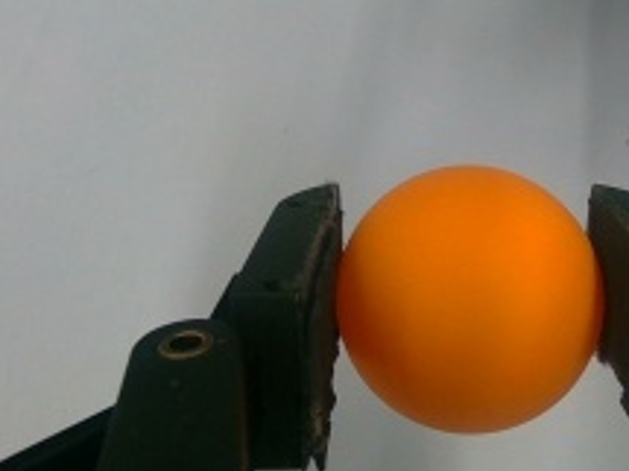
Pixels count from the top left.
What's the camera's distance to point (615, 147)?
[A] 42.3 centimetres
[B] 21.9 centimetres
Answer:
B
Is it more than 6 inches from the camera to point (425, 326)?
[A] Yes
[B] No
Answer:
B
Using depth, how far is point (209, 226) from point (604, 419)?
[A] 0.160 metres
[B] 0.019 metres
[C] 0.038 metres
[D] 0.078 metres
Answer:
A
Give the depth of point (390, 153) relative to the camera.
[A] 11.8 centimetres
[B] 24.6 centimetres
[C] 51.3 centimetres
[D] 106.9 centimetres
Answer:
B
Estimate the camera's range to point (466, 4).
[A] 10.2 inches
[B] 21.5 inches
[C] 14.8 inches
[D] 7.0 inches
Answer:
A
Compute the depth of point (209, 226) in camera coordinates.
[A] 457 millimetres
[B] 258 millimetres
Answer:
B
